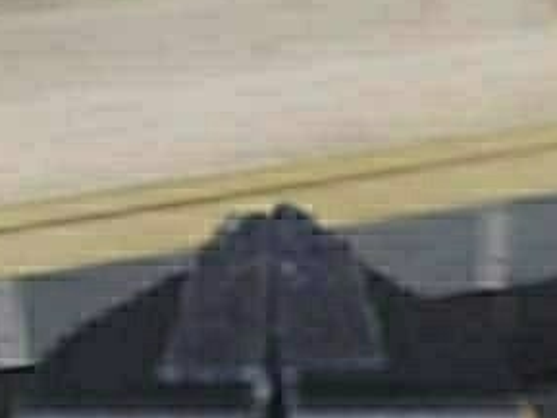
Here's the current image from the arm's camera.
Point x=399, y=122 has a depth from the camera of 120.0 cm.
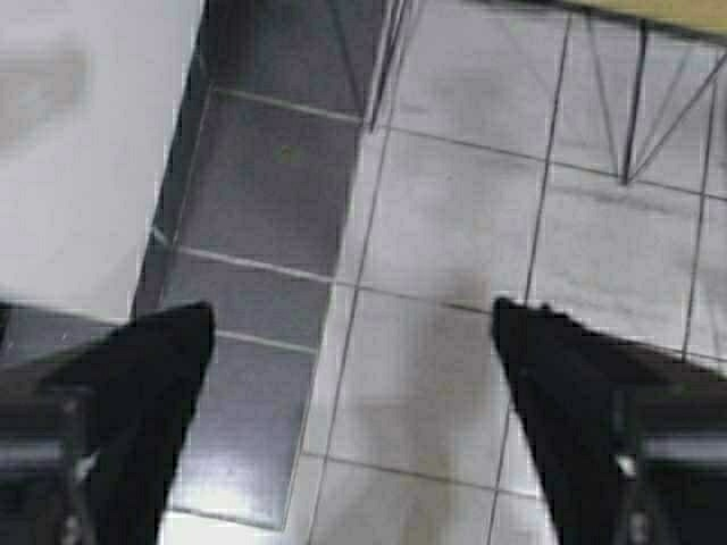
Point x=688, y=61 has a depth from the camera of 131.0 cm.
